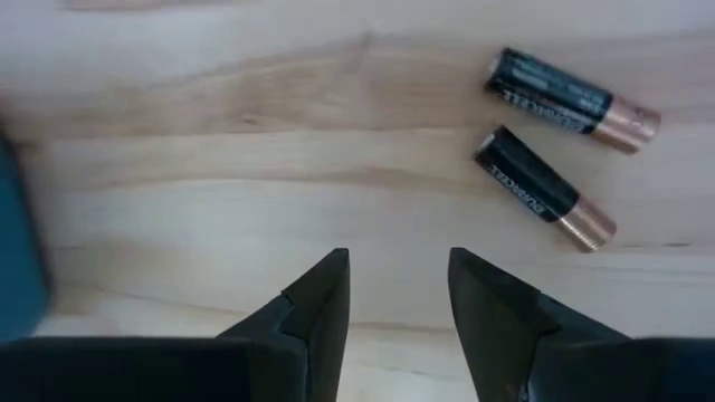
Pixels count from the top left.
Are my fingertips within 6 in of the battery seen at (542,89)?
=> Yes.
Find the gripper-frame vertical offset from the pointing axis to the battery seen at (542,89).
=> Up by 2.0 in.
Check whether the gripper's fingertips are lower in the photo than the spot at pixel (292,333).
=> No.
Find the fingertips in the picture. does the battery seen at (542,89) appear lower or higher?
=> Higher.
